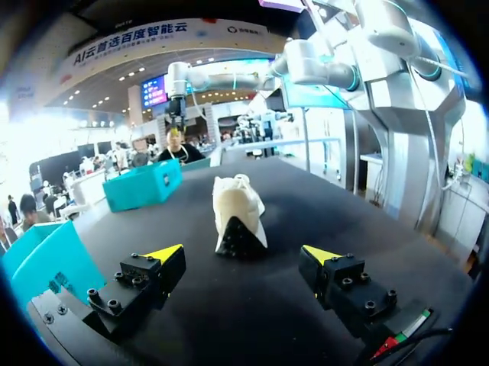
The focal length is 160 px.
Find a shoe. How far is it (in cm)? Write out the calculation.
Location: (238, 205)
Endpoints: (215, 218), (259, 215)
Size in the image = sqrt((259 - 215)^2 + (218 - 215)^2) = 44 px
True size ≈ 7.3 cm
Depth = focal length * true size / size in the image = 160 * 7.3 / 44 = 26.5 cm
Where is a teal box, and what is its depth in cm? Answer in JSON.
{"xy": [148, 184], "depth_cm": 54.9}
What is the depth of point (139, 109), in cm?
571.0
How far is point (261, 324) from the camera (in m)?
0.14
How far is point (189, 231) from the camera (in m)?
0.37
